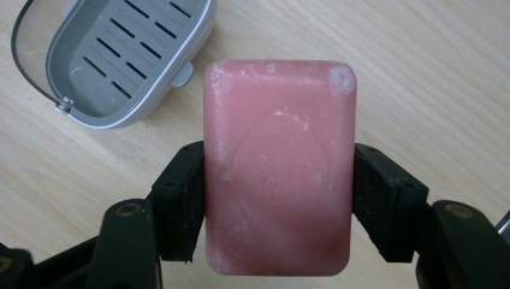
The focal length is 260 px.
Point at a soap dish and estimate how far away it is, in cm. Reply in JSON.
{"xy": [122, 62], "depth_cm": 17.6}
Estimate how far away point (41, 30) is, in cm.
16.1
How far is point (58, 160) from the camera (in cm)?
21.4
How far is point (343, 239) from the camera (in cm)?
8.7
